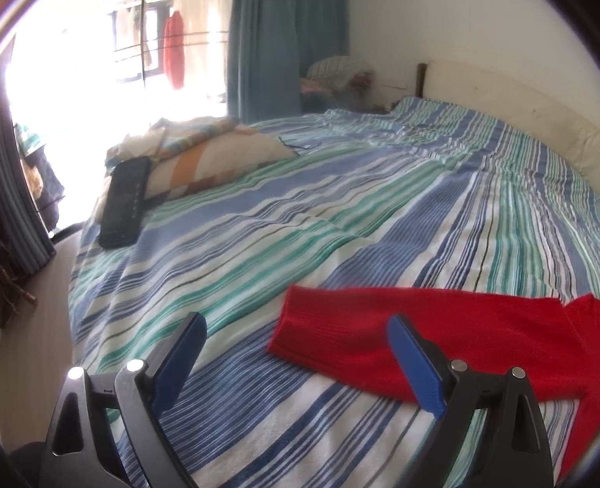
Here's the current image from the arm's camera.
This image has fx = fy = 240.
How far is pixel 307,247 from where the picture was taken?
approx. 237 mm
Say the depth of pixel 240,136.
approx. 440 mm
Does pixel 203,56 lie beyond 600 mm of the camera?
yes
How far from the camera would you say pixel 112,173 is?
approx. 316 mm
